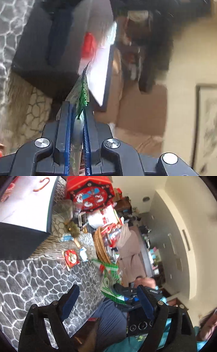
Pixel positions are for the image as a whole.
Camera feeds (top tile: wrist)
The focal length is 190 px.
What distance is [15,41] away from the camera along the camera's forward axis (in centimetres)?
27.5

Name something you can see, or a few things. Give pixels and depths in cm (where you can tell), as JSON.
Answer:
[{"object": "black container", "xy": [36, 50], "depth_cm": 27.4}, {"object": "green-and-clear plastic packet", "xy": [82, 96]}]

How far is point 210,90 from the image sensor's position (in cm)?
201.6

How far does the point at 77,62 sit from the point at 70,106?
14.7cm

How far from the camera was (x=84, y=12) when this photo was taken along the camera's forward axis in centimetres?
28.4

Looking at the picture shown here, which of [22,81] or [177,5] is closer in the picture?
[177,5]

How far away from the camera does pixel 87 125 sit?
9.9 cm

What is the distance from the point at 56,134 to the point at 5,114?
229 mm

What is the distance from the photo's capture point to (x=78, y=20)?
279 mm

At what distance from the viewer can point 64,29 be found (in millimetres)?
159

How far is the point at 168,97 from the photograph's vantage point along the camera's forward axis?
2.062m

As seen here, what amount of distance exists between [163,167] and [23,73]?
10.54 inches

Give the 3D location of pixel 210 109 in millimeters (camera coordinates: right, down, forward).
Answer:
(1205, 297, 1966)

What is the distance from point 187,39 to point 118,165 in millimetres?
2463

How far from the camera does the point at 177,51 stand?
2190 millimetres

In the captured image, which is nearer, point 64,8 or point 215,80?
point 64,8

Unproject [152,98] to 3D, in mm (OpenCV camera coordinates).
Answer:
(461, 116, 1920)

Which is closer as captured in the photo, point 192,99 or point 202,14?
point 202,14
